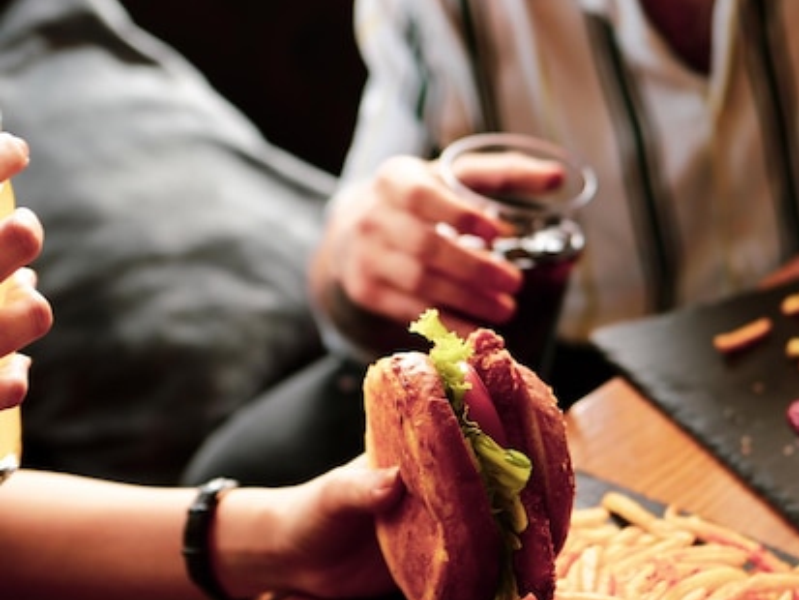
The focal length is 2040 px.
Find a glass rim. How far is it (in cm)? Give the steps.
Location: (531, 148)
Endpoints: (440, 155), (596, 190)
Span in pixels = √((596 − 440)² + (190 − 155)²) = 160 px
Actual span ≈ 8.5 cm
Depth = focal length × actual span / span in pixels = 2040 × 8.5 / 160 = 108.4 cm
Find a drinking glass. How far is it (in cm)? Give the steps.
Location: (531, 235)
Endpoints: (513, 134), (546, 374)
Span in pixels = √((546 − 513)² + (374 − 134)²) = 242 px
Actual span ≈ 12.6 cm
Depth = focal length × actual span / span in pixels = 2040 × 12.6 / 242 = 106.2 cm
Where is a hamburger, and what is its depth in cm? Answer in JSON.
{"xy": [469, 477], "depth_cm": 79.0}
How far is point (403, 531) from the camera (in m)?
0.823
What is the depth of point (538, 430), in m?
0.817
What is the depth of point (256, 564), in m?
0.892
